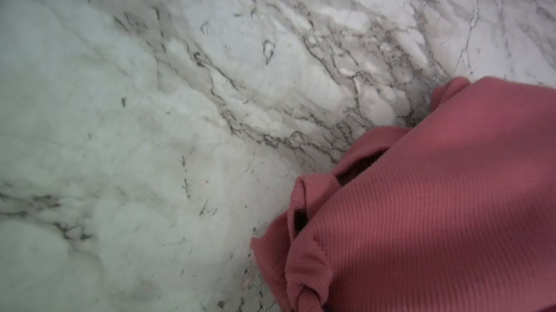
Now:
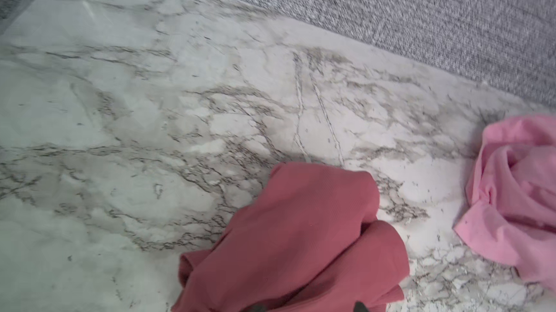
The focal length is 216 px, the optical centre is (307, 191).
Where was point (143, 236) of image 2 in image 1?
[236, 111]
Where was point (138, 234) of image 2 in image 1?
[230, 105]
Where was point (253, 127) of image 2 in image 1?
[410, 16]
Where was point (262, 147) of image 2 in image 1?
[418, 49]
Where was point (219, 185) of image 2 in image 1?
[354, 80]
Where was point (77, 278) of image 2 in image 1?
[129, 136]
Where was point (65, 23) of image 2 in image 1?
out of view
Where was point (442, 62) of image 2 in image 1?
out of view
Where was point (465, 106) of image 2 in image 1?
out of view
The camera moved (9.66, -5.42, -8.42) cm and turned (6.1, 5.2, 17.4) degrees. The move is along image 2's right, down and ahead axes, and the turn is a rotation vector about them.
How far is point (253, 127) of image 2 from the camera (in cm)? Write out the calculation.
Match in image 1: (410, 16)
Lens distortion: small, but non-square pixels can throw off triangulation
Depth by eye ≈ 28.1 cm
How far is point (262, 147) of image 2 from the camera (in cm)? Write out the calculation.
Match in image 1: (418, 49)
Lens distortion: small, but non-square pixels can throw off triangulation
Depth by eye ≈ 27.4 cm
